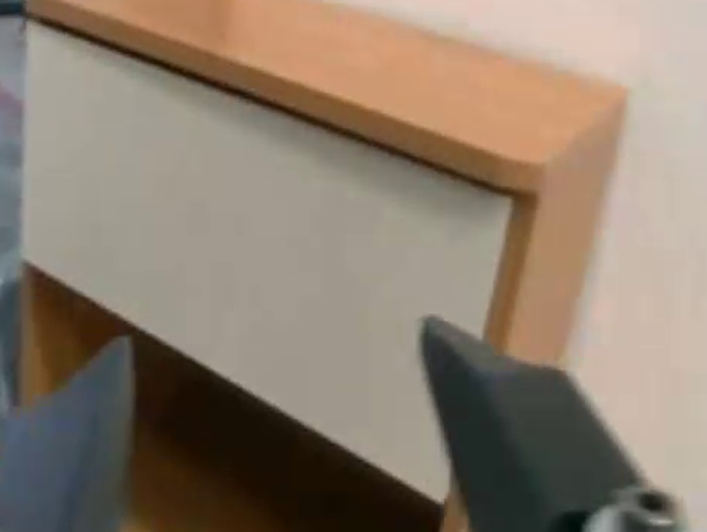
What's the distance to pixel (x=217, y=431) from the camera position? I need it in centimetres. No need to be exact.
Close to 86 centimetres.
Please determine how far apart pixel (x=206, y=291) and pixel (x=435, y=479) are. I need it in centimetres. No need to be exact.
Looks like 18 centimetres.
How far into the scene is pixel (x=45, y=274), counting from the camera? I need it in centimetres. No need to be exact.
That's 62 centimetres.
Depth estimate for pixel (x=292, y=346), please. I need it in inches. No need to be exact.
Roughly 20 inches from the viewpoint.
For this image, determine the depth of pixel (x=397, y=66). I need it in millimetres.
Roughly 583 millimetres from the viewpoint.
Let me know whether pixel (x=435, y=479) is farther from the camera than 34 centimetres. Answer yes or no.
yes
